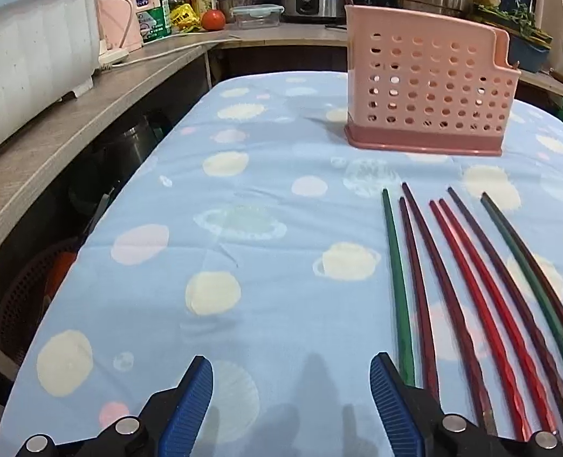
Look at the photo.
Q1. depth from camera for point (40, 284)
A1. 0.476 metres

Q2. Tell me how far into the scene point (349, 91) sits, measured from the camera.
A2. 0.322 metres

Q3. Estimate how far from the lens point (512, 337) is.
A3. 0.157 metres

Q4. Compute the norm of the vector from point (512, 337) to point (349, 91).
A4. 0.274 metres

